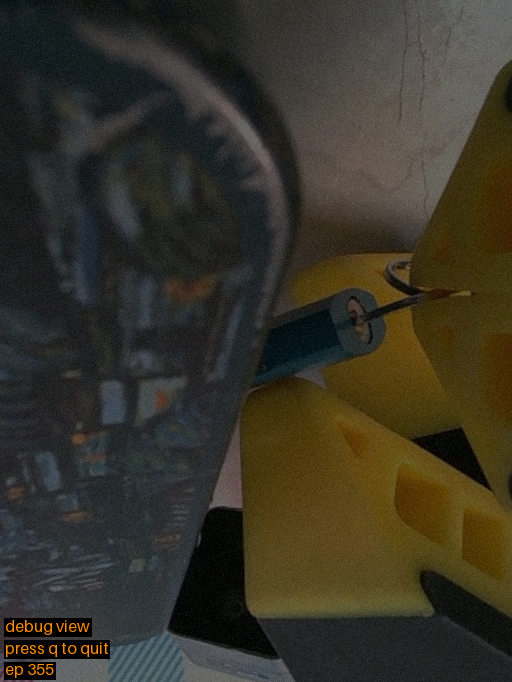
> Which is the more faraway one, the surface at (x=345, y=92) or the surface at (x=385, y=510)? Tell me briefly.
The farther one is the surface at (x=345, y=92).
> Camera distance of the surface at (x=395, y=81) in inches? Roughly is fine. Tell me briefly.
Looks like 4 inches.
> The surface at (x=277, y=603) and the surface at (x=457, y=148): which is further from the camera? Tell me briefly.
The surface at (x=457, y=148) is deeper.
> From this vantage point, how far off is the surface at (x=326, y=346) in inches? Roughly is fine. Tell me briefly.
I'd estimate 4 inches.
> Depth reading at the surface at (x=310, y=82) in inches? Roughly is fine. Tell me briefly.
About 4 inches.
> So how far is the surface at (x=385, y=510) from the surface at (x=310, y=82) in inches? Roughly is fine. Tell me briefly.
About 3 inches, straight-line.
